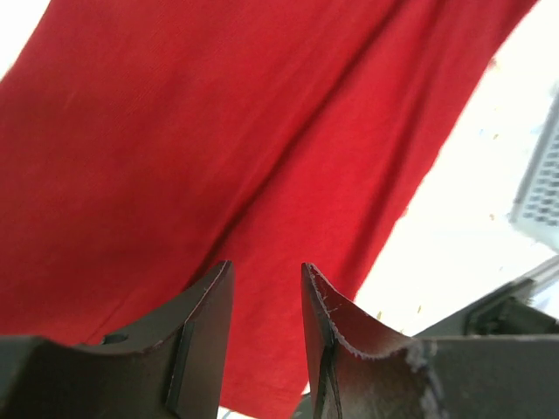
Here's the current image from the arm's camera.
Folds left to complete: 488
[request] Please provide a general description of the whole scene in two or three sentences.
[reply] A large piece of red fabric with soft folds lies across a white surface, seen from above. Two dark gripper fingers extend into the view from the bottom edge. At the right there is a pale grey object with a grid-like pattern, and a blurred dark object lies below it.
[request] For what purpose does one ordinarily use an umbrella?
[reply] One ordinarily uses an umbrella to stay dry in the rain.
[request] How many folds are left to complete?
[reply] 488 folds
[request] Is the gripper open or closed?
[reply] The gripper is open.
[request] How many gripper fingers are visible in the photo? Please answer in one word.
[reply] Two
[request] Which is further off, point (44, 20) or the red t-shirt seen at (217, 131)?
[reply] the red t-shirt seen at (217, 131)
